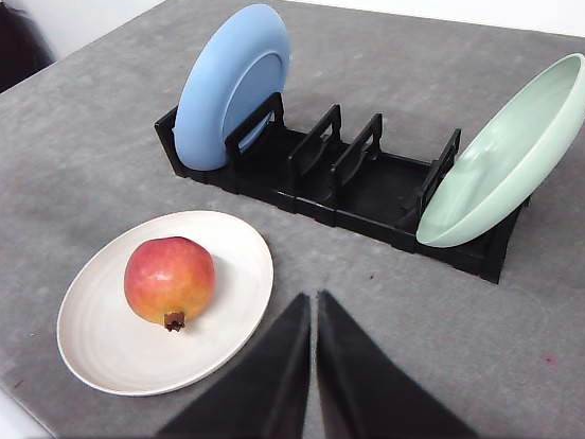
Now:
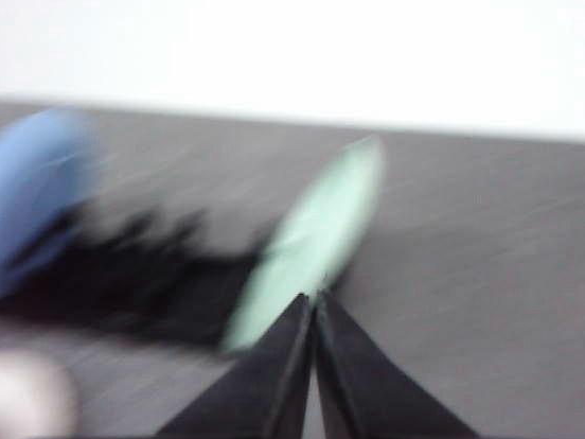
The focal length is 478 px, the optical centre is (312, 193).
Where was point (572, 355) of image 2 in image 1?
out of view
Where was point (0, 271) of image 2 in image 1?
[218, 145]
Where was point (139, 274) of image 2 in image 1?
[330, 164]
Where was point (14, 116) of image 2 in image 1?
[221, 5]
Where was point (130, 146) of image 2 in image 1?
[321, 42]
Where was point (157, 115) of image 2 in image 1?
[347, 11]
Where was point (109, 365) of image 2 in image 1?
[298, 238]
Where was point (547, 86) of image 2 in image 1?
out of view
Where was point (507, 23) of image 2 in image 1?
out of view
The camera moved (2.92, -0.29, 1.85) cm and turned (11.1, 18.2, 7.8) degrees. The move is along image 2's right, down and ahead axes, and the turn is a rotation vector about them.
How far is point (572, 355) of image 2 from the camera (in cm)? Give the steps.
Same point in image 1: out of view, so can't triangulate
Depth by eye ~ 42.7 cm
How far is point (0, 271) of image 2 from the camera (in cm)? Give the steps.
Same point in image 1: (218, 145)
Lens distortion: small
Without the rotation = (218, 145) rotated by (-11.1, -18.2, -7.8) degrees = (43, 265)
Parallax in x = 43 - 0 = 43 px
Pixels from centre = 43 - 312 = -269 px
Depth = (focal length * move right - pixels from centre * move ahead) / parallax = (478 * 2.92 - (-269) * 1.85) / 43 = (1395.76 - (-497.65)) / 43 = 1893.41 / 43 = 44.0 cm
